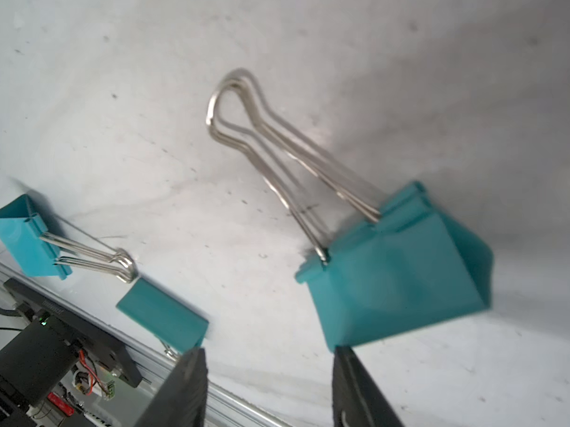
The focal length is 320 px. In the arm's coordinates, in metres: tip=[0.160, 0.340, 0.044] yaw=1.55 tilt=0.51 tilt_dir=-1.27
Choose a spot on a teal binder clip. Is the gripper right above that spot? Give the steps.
Teal binder clip: at (156, 311)
Spot straight below the gripper: (312, 285)
Offset right in the image ≈ -0.084 m
Offset up in the image ≈ -0.060 m
Image right, in the arm's axes = (cos(yaw), sin(yaw)) = (cos(1.55), sin(1.55)) = (0.021, 1.000)
Image up, in the arm's axes = (-sin(yaw), cos(yaw)) = (-1.000, 0.021)
Move = offset right * image right + offset up * image up = -0.084 * (0.021, 1.000) + (-0.060) * (-1.000, 0.021) = (0.058, -0.085) m
New position = tip + move = (0.160, 0.340) + (0.058, -0.085) = (0.218, 0.255) m
Distance to move = sqrt(0.058^2 + (-0.085)^2) = 0.103 m
Lined up (within 0.02 m)? 0.103 >= 0.02, so no
